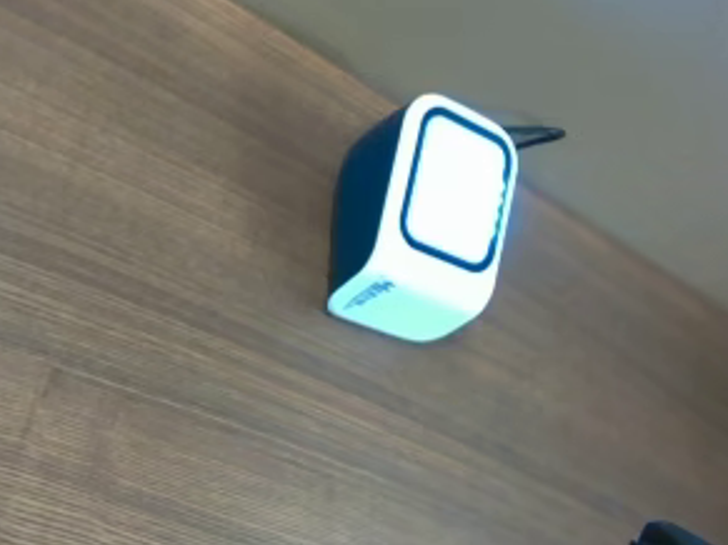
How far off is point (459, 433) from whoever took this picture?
20.6 inches
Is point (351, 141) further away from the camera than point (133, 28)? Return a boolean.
true
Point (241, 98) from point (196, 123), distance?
1.7 inches
